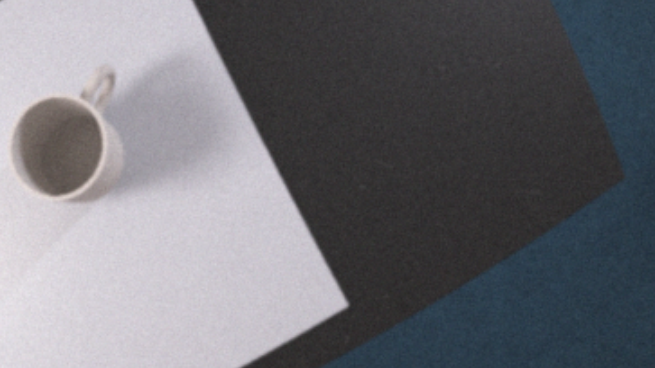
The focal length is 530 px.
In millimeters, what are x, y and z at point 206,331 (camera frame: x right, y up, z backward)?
(-104, -126, -440)

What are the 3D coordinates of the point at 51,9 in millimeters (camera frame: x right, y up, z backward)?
(-251, 156, -422)

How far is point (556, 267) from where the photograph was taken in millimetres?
1609

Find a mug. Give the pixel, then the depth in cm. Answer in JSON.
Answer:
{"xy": [67, 145], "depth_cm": 41.7}

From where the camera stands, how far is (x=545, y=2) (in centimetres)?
54.5

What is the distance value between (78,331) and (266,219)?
0.634ft

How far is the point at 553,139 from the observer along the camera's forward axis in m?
0.535

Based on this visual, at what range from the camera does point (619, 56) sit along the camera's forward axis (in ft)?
5.684

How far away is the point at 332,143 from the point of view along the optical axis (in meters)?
0.478

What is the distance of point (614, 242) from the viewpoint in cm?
167.5

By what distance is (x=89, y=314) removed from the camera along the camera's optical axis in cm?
41.7

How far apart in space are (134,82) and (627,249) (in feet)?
5.865

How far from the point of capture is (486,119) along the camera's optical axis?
516mm
